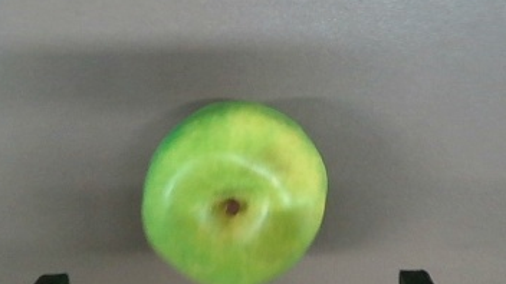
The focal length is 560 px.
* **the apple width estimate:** 7.6 cm
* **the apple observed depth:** 22.4 cm
